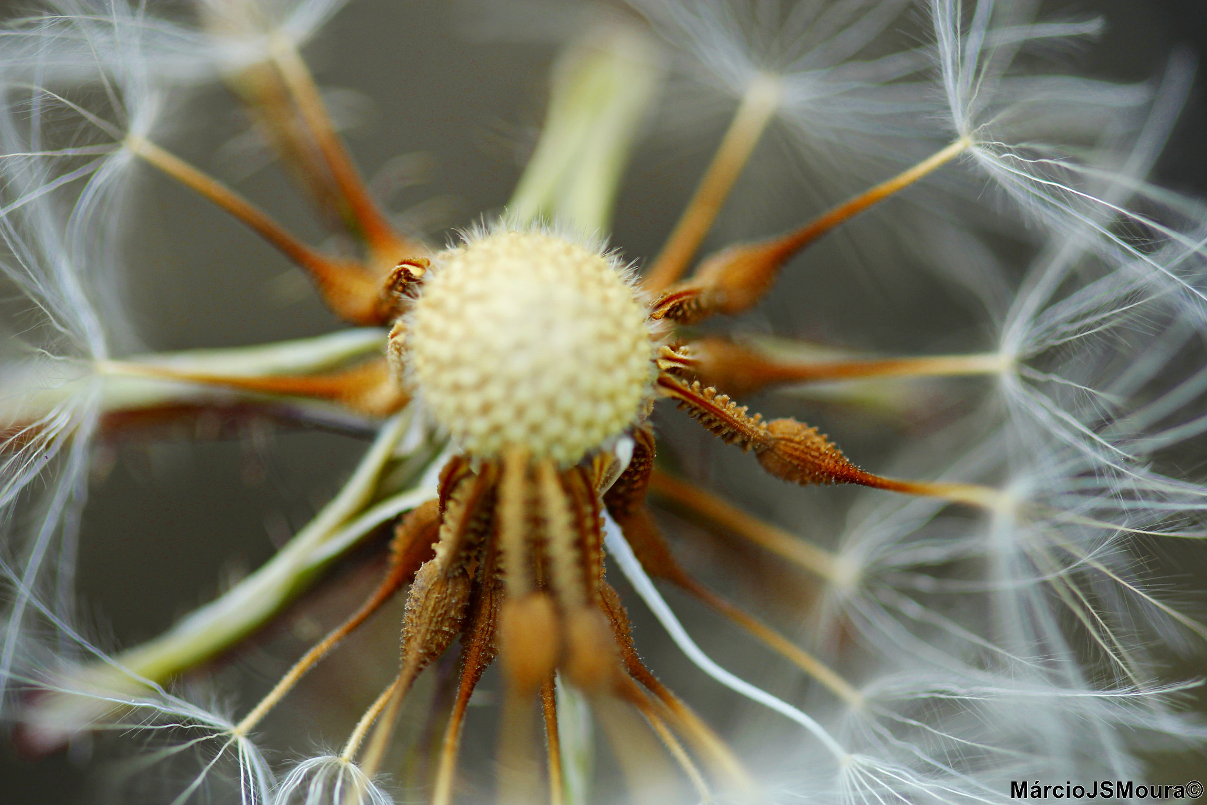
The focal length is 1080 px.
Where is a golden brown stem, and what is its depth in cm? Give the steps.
Location: (801, 448)
Endpoints: (659, 393), (1004, 503)
Size in pixels = √((1004 − 659)² + (503 − 393)²) = 362 px
Physical size ≈ 1.2 cm
Distance from the camera = focal length × physical size / size in pixels = 1080 × 1.2 / 362 = 3.6 cm
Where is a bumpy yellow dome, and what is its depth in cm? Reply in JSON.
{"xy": [529, 345], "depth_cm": 3.0}
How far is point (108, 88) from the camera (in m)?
0.040
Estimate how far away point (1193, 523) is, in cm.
3.9
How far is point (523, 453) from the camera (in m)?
0.031
